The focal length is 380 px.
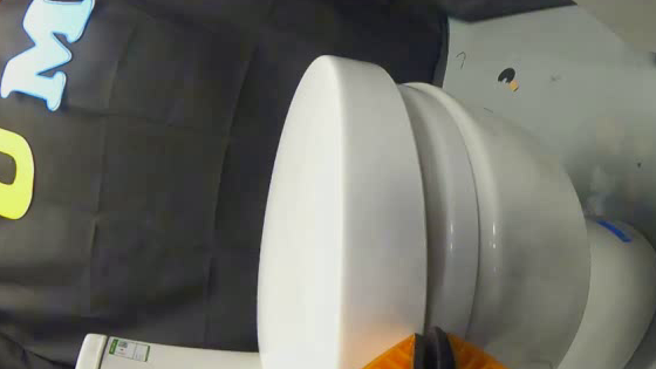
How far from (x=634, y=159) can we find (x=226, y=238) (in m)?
1.038

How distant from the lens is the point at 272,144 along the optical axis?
1.092 metres

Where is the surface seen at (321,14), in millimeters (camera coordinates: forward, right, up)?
(1044, -51, 582)

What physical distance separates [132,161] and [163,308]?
511 millimetres

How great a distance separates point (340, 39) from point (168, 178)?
0.690 m

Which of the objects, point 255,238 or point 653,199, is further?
point 255,238

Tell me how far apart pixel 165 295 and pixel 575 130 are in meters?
1.175

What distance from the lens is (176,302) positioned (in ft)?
3.512

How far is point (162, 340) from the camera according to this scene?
104.9 cm

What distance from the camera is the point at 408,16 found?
3.462 feet

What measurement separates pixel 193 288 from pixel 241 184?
1.333 feet

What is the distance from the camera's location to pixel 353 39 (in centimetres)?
108.1

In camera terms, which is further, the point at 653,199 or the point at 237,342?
the point at 237,342

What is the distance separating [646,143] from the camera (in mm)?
331

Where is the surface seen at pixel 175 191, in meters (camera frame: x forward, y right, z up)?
(1.036, -0.453, -0.027)

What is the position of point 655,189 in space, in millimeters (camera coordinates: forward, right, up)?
(307, 362, -11)

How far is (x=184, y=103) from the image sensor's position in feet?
3.269

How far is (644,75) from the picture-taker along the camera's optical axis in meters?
0.343

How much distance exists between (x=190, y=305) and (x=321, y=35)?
1.023m

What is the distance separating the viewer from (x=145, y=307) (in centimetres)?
103.5
